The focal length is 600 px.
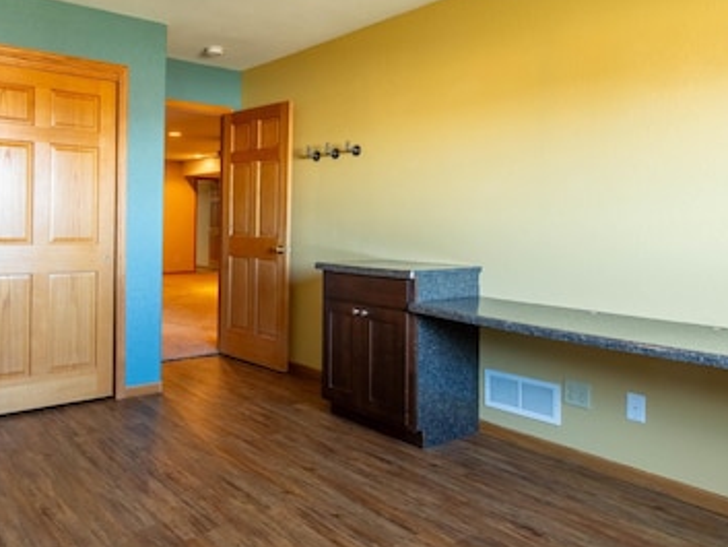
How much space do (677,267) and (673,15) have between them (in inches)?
43.4

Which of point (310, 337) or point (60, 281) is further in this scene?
point (310, 337)

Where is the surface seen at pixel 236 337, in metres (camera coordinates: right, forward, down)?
(-1.10, 5.00, 0.54)

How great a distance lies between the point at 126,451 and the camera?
295cm

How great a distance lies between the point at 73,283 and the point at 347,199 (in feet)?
6.48

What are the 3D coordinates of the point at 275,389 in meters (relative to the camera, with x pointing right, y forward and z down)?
(-0.65, 4.24, 0.81)

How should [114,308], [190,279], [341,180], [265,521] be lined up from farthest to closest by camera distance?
[190,279] → [341,180] → [114,308] → [265,521]

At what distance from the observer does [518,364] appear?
346cm

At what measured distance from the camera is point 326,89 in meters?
4.39

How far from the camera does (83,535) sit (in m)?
2.17

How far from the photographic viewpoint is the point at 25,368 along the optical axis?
131 inches

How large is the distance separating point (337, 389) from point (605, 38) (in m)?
2.34

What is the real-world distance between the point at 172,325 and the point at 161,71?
3299 mm

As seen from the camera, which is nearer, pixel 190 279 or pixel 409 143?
pixel 409 143

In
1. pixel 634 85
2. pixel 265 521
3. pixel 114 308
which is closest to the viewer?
pixel 265 521

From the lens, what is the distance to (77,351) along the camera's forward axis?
11.7 ft

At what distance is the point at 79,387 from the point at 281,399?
131 cm

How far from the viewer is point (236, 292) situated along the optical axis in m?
4.95

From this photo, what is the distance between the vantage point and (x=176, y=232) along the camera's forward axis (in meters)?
12.1

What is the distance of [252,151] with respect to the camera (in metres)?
4.68

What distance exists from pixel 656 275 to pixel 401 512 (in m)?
1.54

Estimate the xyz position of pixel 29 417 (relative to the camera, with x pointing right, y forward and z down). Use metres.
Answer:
(-1.96, 3.29, 0.86)
